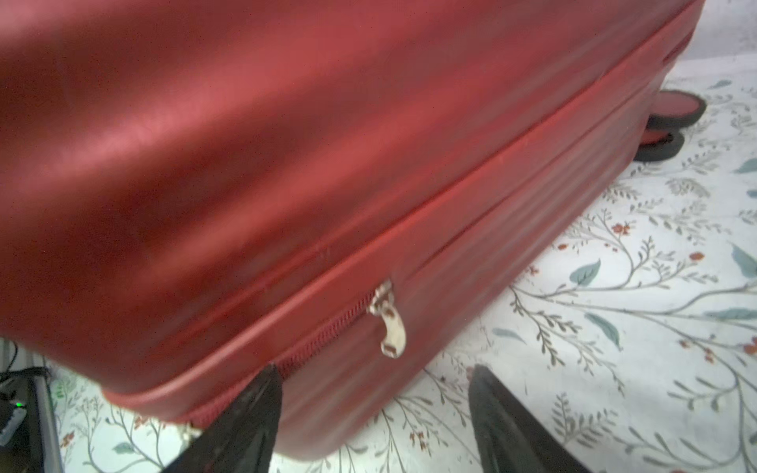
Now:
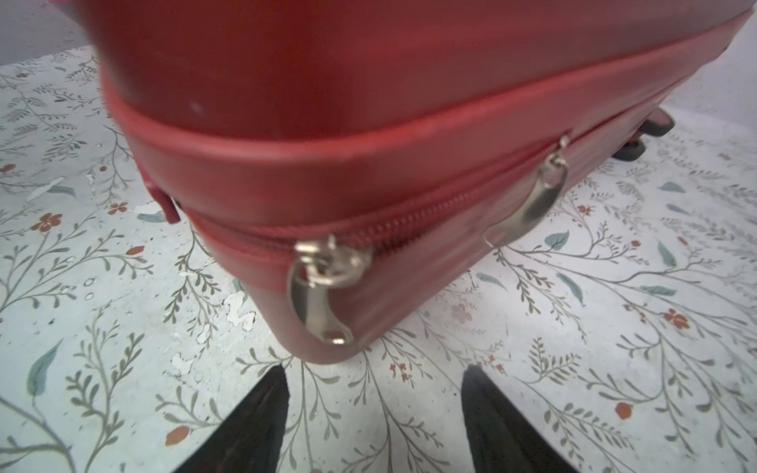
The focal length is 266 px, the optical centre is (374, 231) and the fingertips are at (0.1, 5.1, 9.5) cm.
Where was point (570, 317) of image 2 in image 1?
[602, 365]
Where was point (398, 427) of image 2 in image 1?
out of view
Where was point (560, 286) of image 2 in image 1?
[590, 329]
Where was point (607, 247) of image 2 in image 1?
[654, 269]
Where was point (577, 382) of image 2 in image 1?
[613, 445]
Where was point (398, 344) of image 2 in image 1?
[416, 412]
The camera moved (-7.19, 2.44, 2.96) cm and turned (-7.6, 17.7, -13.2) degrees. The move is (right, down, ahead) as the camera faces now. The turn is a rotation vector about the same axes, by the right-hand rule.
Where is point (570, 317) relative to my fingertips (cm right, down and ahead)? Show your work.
In image 1: (602, 365)
Lens distortion: small
Without the rotation = (602, 365) rotated by (7.6, -17.7, 13.2) degrees = (455, 336)
Shift in x = 455 - 570 = -115 px
Pixels from centre = 455 - 374 = 81 px
Depth = (focal length · move right - pixels from centre · move ahead) / shift = (266 · (-7.19) - 81 · 2.96) / (-115) = (-1912.54 - 239.76) / (-115) = -2152.3 / (-115) = 18.7 cm
Right of the camera ≈ 13.8 cm
Down from the camera ≈ 5.6 cm
From the fingertips = (right, down, depth) - fingertips = (13.8, 5.6, 18.7) - (0.1, 5.1, 9.5) = (13.7, 0.5, 9.2) cm
Is that point where the fingertips would close? no
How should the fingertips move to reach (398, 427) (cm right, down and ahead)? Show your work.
In image 1: out of view, so can't triangulate
Depth by eye ≈ 14.6 cm
Right of the camera ≈ 1.3 cm
Down from the camera ≈ 10.1 cm
From the fingertips = (right, down, depth) - fingertips = (1.3, 10.1, 14.6) - (0.1, 5.1, 9.5) = (1.2, 5.0, 5.1) cm
Is that point where the fingertips would close? no
